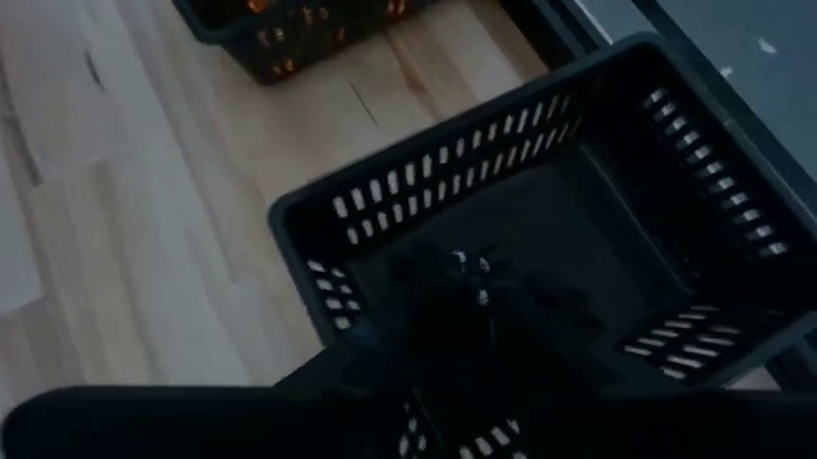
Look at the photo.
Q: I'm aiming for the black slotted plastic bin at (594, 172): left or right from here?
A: In this image, the black slotted plastic bin at (594, 172) sits on the gripper's right.
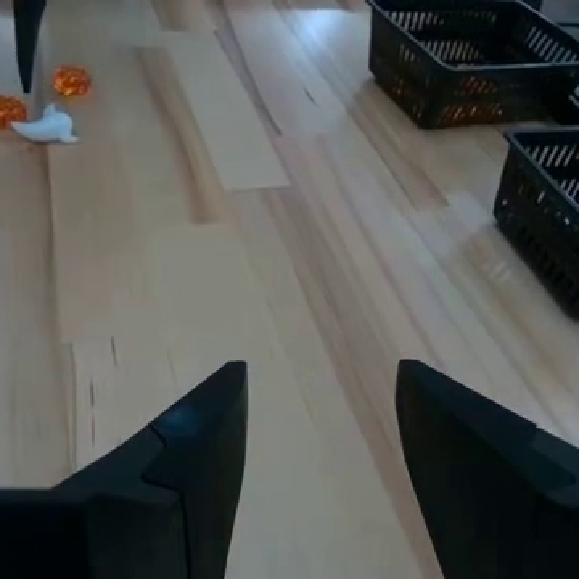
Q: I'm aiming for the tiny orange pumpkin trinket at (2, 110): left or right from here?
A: In this image, the tiny orange pumpkin trinket at (2, 110) sits on the gripper's left.
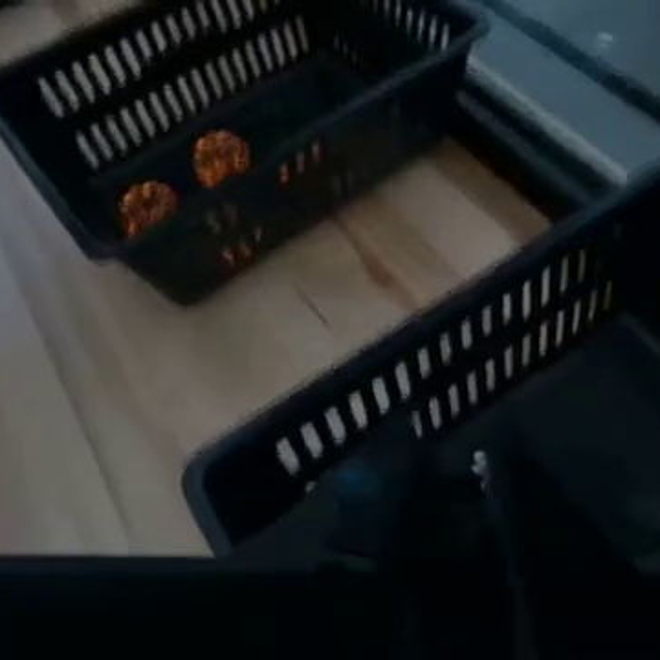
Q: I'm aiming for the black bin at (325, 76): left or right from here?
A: In this image, the black bin at (325, 76) sits on the gripper's left.
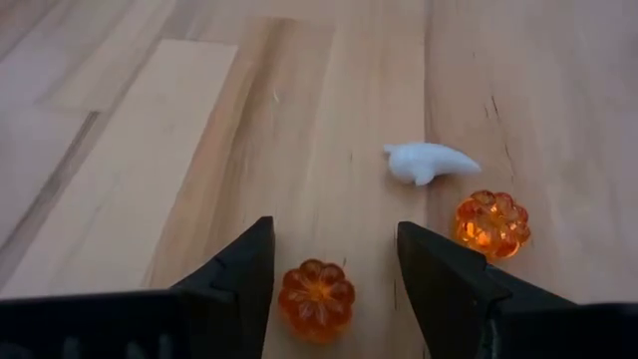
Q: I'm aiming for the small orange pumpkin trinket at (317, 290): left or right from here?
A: In this image, the small orange pumpkin trinket at (317, 290) sits on the gripper's left.
